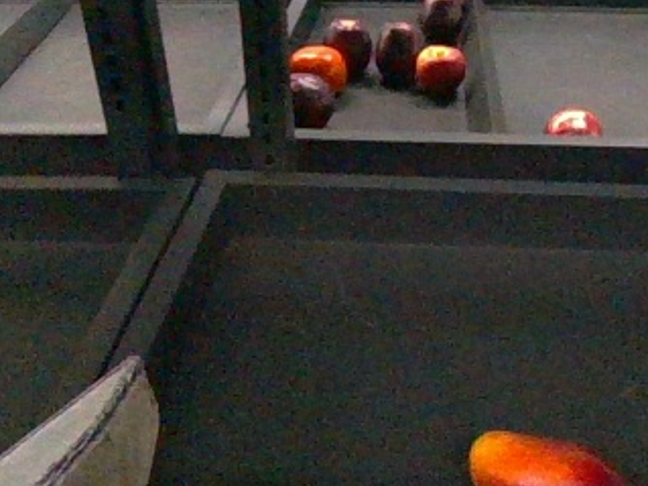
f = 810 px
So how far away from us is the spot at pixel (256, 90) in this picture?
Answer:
I'd estimate 0.839 m.
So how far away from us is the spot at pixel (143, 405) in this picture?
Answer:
I'd estimate 0.101 m.
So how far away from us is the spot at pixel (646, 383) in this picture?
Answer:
I'd estimate 0.676 m.
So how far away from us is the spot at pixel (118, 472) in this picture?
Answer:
I'd estimate 0.093 m.
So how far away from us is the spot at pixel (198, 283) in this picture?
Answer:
I'd estimate 0.773 m.
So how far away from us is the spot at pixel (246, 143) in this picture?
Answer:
I'd estimate 0.904 m.
